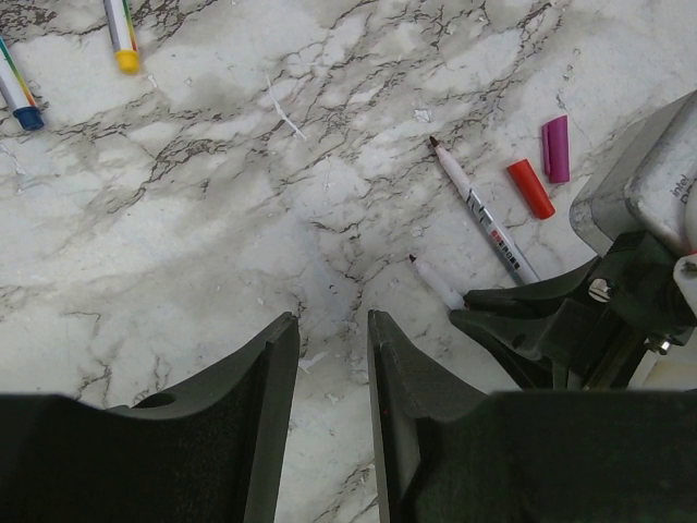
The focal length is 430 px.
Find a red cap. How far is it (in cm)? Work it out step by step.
Location: (521, 171)
Endpoints: (516, 163), (548, 217)
Apparent size = sqrt((548 - 516)**2 + (217 - 163)**2) = 63 px
Actual size ~ 4.1 cm
Depth = focal length * actual size / apparent size = 430 * 4.1 / 63 = 28.0 cm
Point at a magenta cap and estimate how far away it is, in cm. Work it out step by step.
Location: (555, 131)
Endpoints: (554, 120), (557, 182)
Apparent size = sqrt((557 - 554)**2 + (182 - 120)**2) = 62 px
Actual size ~ 3.9 cm
Depth = focal length * actual size / apparent size = 430 * 3.9 / 62 = 27.0 cm
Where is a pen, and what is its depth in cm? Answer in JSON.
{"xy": [499, 234], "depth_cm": 25.8}
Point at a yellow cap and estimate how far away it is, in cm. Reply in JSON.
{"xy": [126, 59], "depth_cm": 20.0}
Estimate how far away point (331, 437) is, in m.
0.246
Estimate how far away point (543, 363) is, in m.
0.175
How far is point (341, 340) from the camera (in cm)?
24.5
